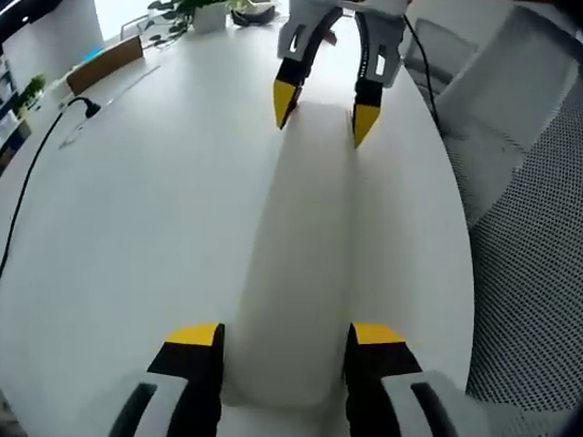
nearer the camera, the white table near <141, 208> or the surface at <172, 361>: surface at <172, 361>
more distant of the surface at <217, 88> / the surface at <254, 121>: surface at <217, 88>
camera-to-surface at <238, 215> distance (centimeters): 16.1
